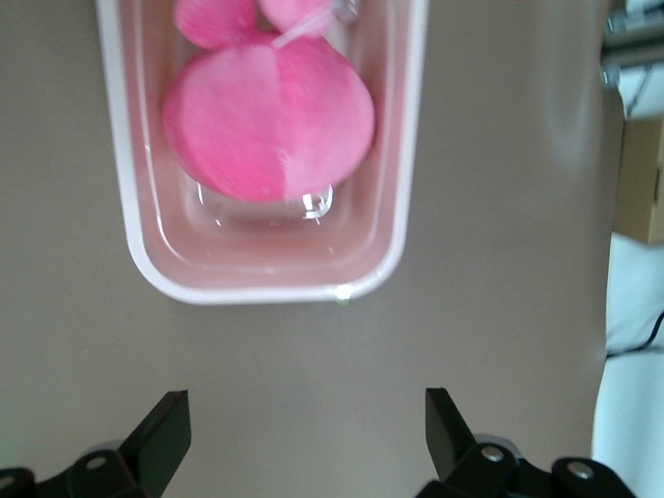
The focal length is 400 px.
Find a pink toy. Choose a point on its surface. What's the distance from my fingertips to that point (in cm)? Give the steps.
Where the fingertips would meet: pixel (308, 396), depth ≈ 16.4 cm
Pink toy: pixel (268, 123), depth ≈ 33.7 cm
Ahead = object depth − fingertip depth = 33.7 − 16.4 = 17.3 cm
Right of the fingertips ≈ -4.5 cm
Down from the fingertips ≈ -16.6 cm
Total distance = √(ahead² + right² + down²) = √(17.3² + (-4.5)² + (-16.6)²) = 24.4 cm
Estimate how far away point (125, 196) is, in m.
0.315
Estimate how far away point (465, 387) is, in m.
0.606
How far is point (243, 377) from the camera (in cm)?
53.1
